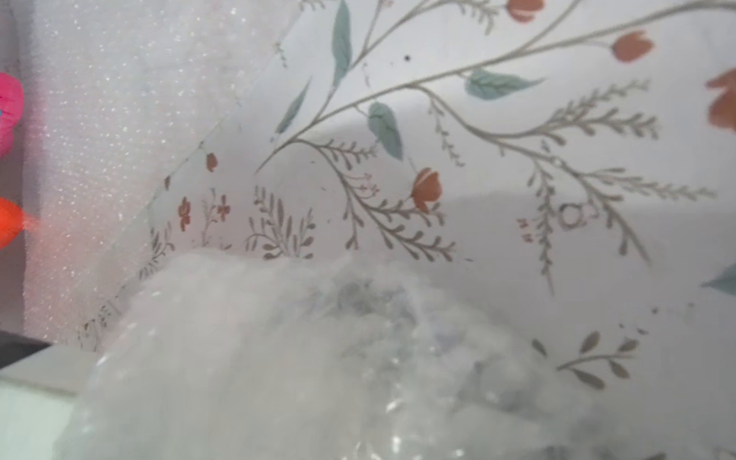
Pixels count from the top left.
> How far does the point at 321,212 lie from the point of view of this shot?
about 17.9 cm
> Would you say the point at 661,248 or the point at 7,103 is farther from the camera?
the point at 7,103
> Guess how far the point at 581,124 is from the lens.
about 10.8 cm
